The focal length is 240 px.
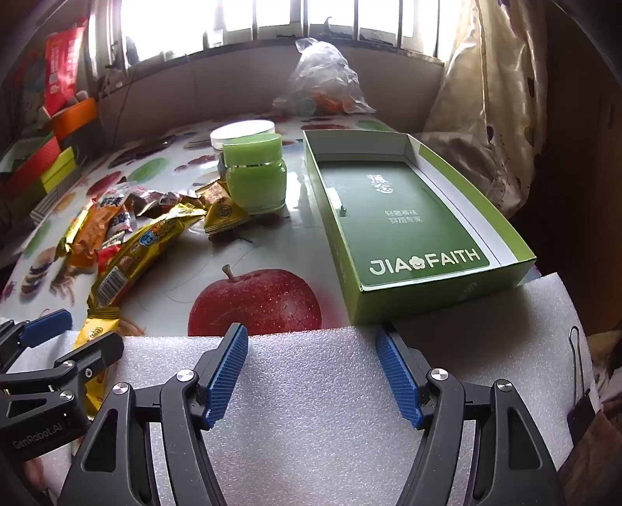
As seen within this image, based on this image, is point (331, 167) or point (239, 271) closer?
point (239, 271)

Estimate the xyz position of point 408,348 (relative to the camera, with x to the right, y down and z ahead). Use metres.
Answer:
(0.042, 0.035, 0.091)

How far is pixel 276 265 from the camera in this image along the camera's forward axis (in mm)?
166

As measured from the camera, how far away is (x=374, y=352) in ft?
0.381

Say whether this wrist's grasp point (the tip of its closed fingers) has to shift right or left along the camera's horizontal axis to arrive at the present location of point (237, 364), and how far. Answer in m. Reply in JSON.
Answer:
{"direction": "left", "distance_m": 0.034}

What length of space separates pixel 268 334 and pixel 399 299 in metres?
0.074

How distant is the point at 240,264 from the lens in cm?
16.6

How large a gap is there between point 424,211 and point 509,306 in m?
0.117

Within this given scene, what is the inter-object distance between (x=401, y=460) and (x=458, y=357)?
0.066 m

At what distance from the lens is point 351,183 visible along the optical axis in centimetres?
23.8

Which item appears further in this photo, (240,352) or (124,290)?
(124,290)

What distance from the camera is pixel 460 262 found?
161 millimetres

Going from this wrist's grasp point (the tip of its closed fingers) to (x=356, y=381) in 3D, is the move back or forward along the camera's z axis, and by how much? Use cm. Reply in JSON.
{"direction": "back", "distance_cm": 2.3}

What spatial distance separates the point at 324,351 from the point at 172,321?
0.322ft

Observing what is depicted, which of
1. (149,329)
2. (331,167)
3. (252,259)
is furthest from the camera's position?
(331,167)

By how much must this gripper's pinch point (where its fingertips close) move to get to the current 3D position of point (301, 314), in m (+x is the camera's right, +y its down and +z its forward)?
(-0.006, -0.007, 0.011)

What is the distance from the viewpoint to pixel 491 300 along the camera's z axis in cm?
13.4

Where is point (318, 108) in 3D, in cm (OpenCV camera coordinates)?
(2.0, -36.7, 47.3)

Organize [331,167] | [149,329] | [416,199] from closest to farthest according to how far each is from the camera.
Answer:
1. [149,329]
2. [416,199]
3. [331,167]

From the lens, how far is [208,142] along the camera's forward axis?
0.370m

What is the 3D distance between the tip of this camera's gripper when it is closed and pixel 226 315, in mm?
53

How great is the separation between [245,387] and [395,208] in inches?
7.43

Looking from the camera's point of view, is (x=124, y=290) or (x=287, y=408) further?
(x=124, y=290)

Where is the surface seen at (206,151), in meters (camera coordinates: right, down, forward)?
(-0.169, -0.187, 0.335)

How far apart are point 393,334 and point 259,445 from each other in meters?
0.080

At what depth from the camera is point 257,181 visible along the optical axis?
18.0cm

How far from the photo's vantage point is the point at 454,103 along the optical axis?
49.9 centimetres
